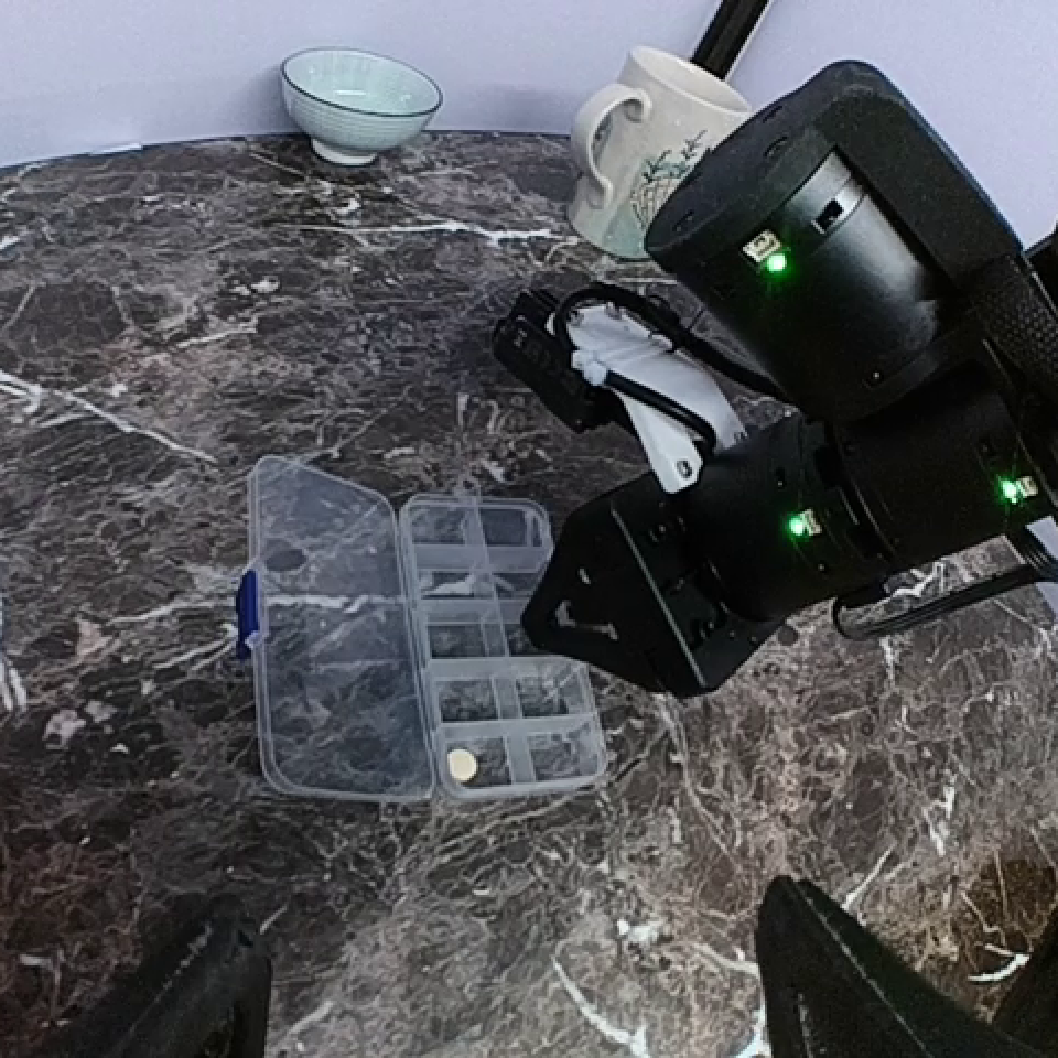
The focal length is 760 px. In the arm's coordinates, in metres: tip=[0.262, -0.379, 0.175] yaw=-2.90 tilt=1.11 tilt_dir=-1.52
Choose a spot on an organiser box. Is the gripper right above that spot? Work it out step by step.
Organiser box: at (422, 644)
Going straight down, the gripper lands at: (339, 982)
Offset right in the picture ≈ 0.022 m
Offset up in the picture ≈ 0.133 m
Picture right, in the arm's axes = (cos(yaw), sin(yaw)) = (cos(-2.90), sin(-2.90)) = (-0.971, -0.239)
Picture up, in the arm's axes = (-sin(yaw), cos(yaw)) = (0.239, -0.971)
Move = offset right * picture right + offset up * picture up = 0.022 * (-0.971, -0.239) + 0.133 * (0.239, -0.971) = (0.010, -0.134) m
New position = tip + move = (0.262, -0.379) + (0.010, -0.134) = (0.272, -0.513) m
Length of the move = sqrt(0.010^2 + (-0.134)^2) = 0.134 m
Lined up (within 0.02 m)? 0.134 >= 0.02, so no
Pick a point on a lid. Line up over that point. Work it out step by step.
Lid: at (329, 651)
Going straight down, the gripper lands at: (339, 982)
Offset right in the picture ≈ -0.014 m
Offset up in the picture ≈ 0.123 m
Picture right, in the arm's axes = (cos(yaw), sin(yaw)) = (cos(-2.90), sin(-2.90)) = (-0.971, -0.239)
Picture up, in the arm's axes = (-sin(yaw), cos(yaw)) = (0.239, -0.971)
Move = offset right * picture right + offset up * picture up = -0.014 * (-0.971, -0.239) + 0.123 * (0.239, -0.971) = (0.043, -0.116) m
New position = tip + move = (0.262, -0.379) + (0.043, -0.116) = (0.305, -0.495) m
Length of the move = sqrt(0.043^2 + (-0.116)^2) = 0.124 m
Already lined up (within 0.02 m)? 0.124 >= 0.02, so no
